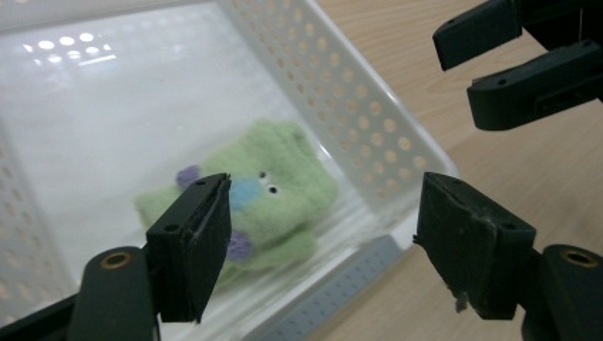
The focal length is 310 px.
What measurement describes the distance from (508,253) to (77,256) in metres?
0.203

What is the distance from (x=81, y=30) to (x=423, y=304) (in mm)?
333

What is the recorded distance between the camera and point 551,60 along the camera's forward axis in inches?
4.41

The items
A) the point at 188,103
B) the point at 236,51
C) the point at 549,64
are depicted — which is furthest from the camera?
the point at 236,51

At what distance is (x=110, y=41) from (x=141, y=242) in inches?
6.59

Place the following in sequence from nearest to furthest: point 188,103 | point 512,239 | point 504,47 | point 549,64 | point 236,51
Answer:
1. point 512,239
2. point 549,64
3. point 188,103
4. point 236,51
5. point 504,47

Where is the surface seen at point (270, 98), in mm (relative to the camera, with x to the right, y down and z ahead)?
(-25, -61, 265)

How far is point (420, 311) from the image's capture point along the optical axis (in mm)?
216

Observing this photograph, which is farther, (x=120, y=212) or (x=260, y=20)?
(x=260, y=20)

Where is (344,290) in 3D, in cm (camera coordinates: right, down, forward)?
(1.9, 5.0, 12.7)

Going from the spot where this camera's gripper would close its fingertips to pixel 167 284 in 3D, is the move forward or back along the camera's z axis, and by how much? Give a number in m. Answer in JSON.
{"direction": "back", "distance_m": 0.049}

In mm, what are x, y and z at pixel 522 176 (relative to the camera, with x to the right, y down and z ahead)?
(228, 7, 313)

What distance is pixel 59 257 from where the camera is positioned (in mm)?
169

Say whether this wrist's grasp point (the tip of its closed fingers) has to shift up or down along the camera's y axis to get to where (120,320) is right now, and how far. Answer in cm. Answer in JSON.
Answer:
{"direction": "down", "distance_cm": 1.7}

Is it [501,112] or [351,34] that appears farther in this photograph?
[351,34]

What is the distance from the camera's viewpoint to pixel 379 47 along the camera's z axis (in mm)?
348

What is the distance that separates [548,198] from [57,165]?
16.56 inches

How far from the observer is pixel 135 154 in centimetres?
20.8

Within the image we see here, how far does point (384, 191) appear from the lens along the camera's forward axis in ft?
0.723

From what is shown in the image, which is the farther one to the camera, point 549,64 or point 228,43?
point 228,43

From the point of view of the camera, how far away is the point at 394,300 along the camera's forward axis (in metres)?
0.214

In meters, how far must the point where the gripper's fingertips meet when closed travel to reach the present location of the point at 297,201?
0.069

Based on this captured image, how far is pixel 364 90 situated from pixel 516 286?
0.156 metres

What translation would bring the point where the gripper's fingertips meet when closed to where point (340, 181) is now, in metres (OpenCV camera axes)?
(0.022, 0.002, 0.133)

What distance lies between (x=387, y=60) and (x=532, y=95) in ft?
0.800

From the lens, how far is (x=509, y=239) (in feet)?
0.205

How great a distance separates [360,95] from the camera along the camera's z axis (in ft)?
0.670
